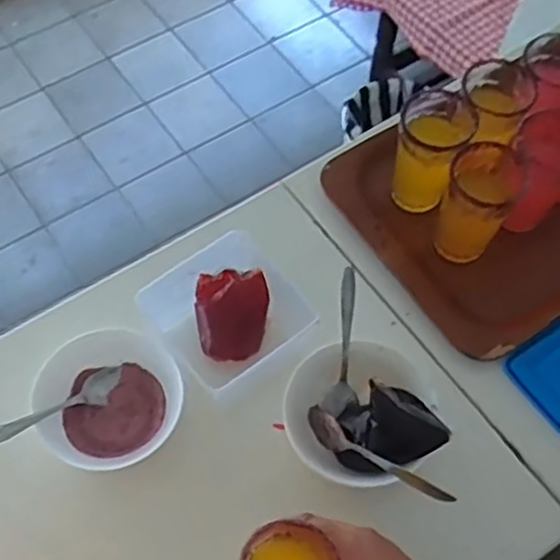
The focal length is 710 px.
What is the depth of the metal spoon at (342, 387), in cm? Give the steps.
Opposite edges: (353, 268), (328, 414)
Real size across the line of sight ≈ 14.9 cm
Apparent size = sqrt((353 - 328)^2 + (414 - 268)^2) = 148 px
Depth = focal length * real size / apparent size = 710 * 14.9 / 148 = 71.5 cm
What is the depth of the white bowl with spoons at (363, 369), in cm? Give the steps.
Opposite edges: (381, 344), (319, 476)
Real size across the line of sight ≈ 14.1 cm
Apparent size = sqrt((381 - 319)^2 + (476 - 344)^2) = 146 px
Depth = focal length * real size / apparent size = 710 * 14.1 / 146 = 68.6 cm
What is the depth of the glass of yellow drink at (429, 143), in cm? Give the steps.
Opposite edges: (455, 90), (398, 208)
Real size across the line of sight ≈ 14.4 cm
Apparent size = sqrt((455 - 398)^2 + (208 - 90)^2) = 131 px
Depth = focal length * real size / apparent size = 710 * 14.4 / 131 = 78.0 cm
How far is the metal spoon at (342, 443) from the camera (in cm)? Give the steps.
Opposite edges: (310, 408), (450, 502)
Real size across the line of sight ≈ 15.6 cm
Apparent size = sqrt((450 - 310)^2 + (502 - 408)^2) = 169 px
Depth = focal length * real size / apparent size = 710 * 15.6 / 169 = 65.5 cm
